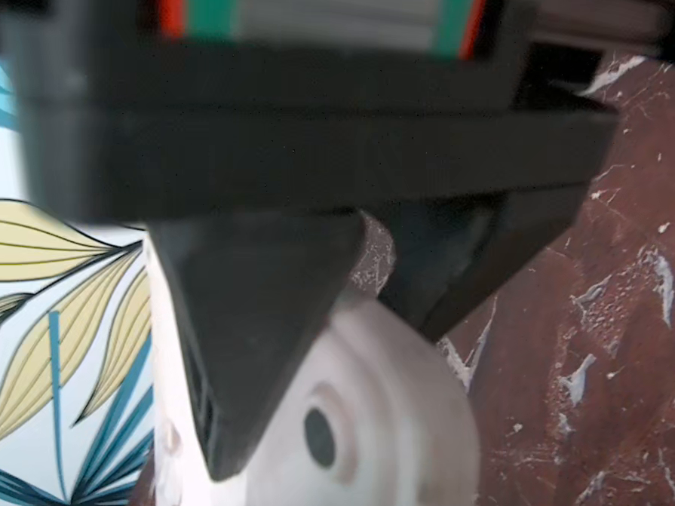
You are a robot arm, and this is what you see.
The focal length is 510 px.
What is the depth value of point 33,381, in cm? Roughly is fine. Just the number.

53

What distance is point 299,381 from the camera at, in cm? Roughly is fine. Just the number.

8

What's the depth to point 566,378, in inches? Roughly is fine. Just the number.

11

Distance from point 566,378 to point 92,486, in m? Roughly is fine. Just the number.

0.56

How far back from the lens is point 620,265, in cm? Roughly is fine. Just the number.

27

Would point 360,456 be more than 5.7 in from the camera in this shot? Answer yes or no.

no

